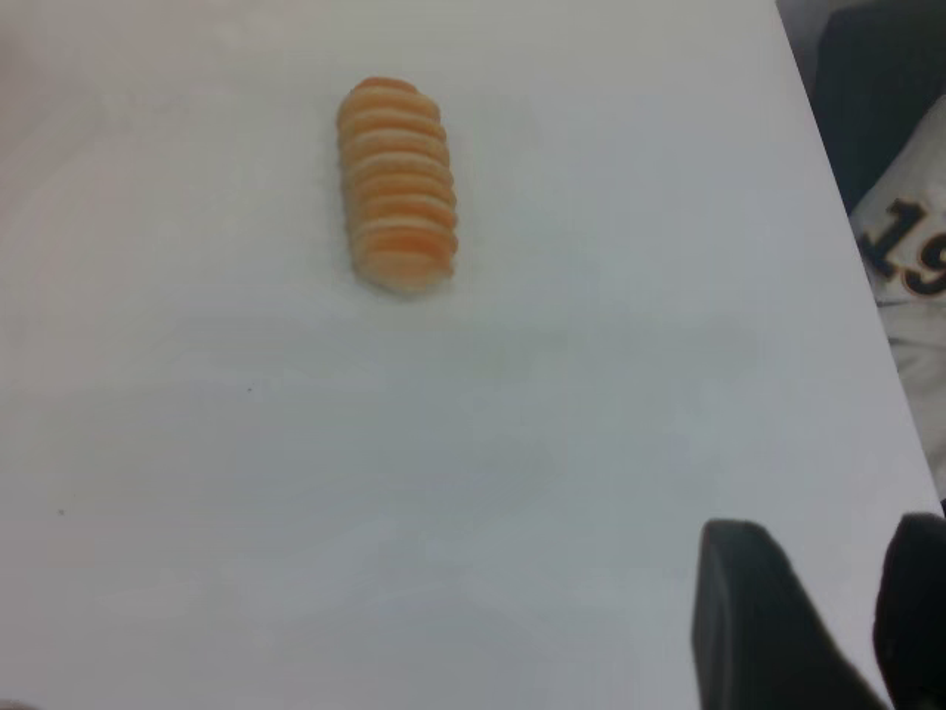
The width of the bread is 6 centimeters.
